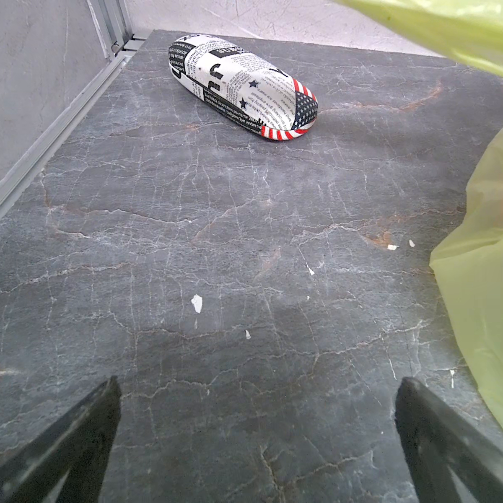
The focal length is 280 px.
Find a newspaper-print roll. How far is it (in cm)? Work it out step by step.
Position in the image: (224, 74)
Opposite edges: (223, 114), (258, 56)
Size in the image = √((258 − 223)² + (114 − 56)²) = 68 px
Actual size ≈ 5.6 cm
Distance from the camera = focal length × actual size / size in the image = 280 × 5.6 / 68 = 23.1 cm
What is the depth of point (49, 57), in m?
0.322
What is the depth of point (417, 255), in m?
0.183
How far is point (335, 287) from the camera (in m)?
0.170
